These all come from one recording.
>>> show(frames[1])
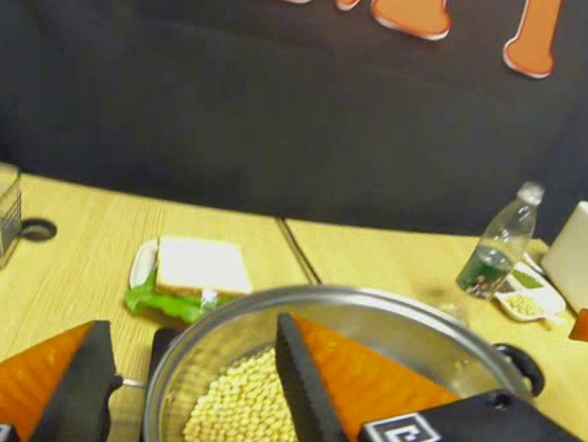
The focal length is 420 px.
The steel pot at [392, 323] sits 30.6 cm from the camera.
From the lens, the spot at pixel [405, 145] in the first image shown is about 69.1 cm away.
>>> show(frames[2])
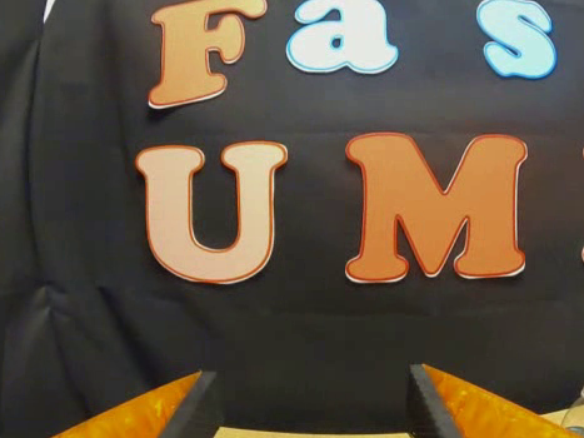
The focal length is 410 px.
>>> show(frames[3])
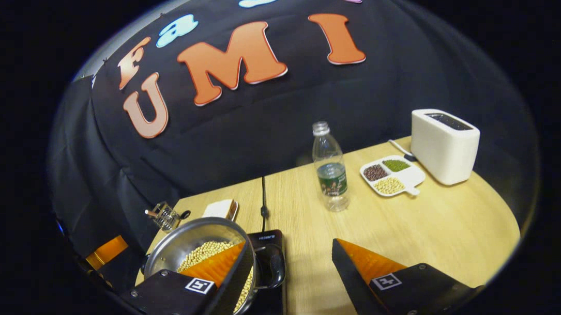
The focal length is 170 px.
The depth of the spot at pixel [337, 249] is 11.8 cm.
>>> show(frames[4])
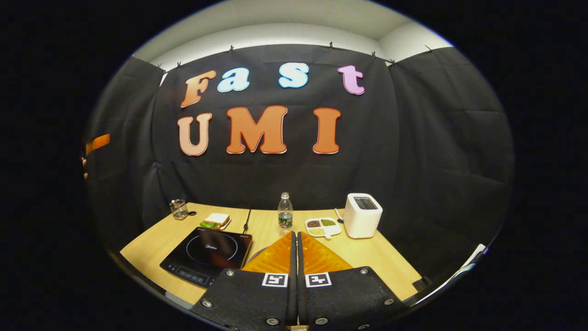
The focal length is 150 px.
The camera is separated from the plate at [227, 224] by 59.7 cm.
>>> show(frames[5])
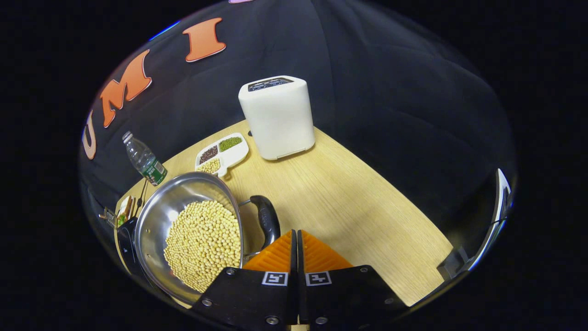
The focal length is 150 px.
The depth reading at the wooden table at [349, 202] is 19.1 cm.
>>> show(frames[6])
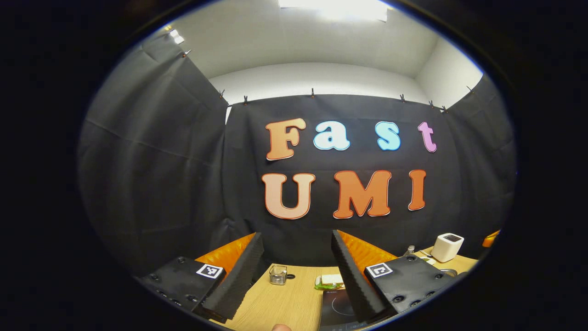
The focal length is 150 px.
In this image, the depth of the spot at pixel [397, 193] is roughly 70.0 cm.
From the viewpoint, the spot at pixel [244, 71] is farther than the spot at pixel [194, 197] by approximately 104.1 cm.
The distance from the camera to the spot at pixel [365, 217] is 70.7 cm.
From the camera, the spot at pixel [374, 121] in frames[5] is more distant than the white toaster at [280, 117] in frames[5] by 28.5 cm.
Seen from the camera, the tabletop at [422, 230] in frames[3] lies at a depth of 19.4 cm.
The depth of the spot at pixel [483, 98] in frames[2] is 66.0 cm.
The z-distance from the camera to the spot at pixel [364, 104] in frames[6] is 84.2 cm.
